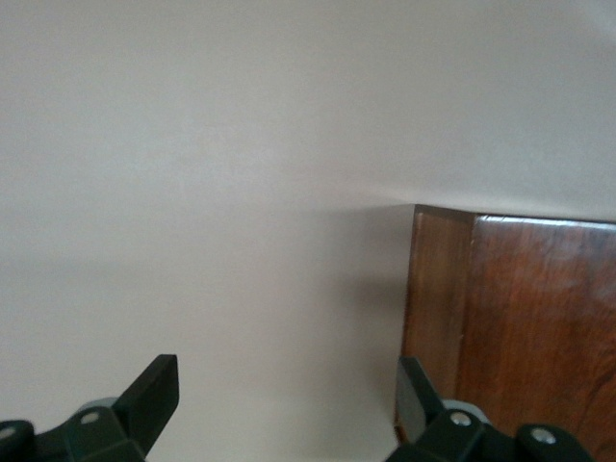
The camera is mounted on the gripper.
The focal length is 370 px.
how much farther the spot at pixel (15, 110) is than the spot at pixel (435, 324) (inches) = 4.9
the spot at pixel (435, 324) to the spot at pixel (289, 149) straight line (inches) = 12.0
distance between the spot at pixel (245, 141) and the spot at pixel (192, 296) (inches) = 9.6
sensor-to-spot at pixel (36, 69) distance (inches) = 20.9
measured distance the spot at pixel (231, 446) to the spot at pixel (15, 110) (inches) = 23.7
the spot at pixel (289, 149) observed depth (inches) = 21.0
